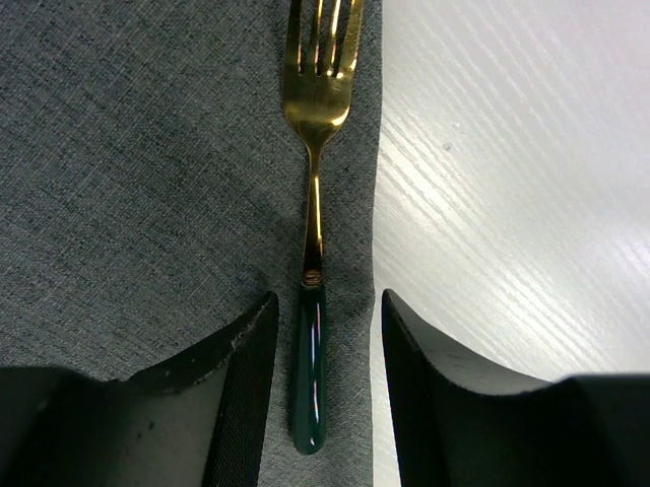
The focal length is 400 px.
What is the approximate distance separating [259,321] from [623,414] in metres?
0.09

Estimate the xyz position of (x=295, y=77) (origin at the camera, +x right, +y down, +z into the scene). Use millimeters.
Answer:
(-12, -55, 131)

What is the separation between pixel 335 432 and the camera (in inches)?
7.26

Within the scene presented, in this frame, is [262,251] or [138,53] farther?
[262,251]

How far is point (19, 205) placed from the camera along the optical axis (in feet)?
0.42

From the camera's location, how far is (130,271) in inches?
5.60

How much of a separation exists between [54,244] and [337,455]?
5.91 inches

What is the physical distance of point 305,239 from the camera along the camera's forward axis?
0.493 feet

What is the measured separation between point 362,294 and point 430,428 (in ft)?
0.30

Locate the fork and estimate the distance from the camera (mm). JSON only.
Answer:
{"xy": [316, 203], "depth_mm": 145}

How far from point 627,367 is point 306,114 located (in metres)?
0.22

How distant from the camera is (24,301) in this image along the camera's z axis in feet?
0.45

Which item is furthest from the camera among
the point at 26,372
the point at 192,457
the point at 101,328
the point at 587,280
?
the point at 587,280

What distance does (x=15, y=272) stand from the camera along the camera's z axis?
0.13 m

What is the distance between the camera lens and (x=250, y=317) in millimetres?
115

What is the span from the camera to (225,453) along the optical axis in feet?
0.25

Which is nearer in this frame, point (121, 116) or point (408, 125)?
point (121, 116)

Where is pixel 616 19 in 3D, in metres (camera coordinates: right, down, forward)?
(0.110, -0.087, 0.151)
